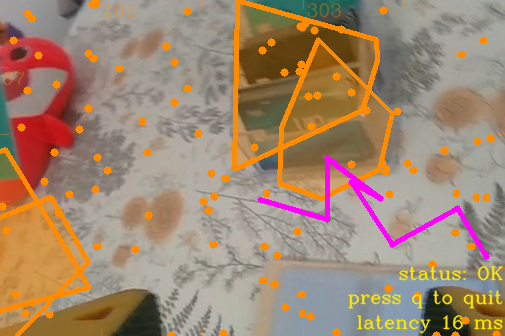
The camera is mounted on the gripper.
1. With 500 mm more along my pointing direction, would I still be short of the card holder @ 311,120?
no
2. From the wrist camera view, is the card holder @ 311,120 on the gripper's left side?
no
